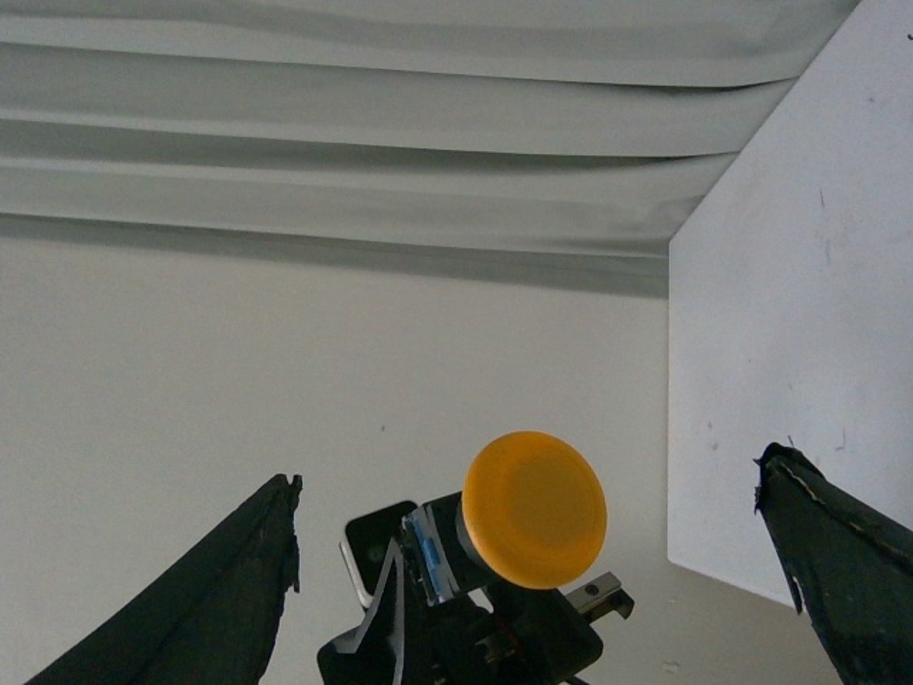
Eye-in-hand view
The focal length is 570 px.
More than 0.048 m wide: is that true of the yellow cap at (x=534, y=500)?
No.
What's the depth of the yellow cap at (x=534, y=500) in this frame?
That's 5.5 in.
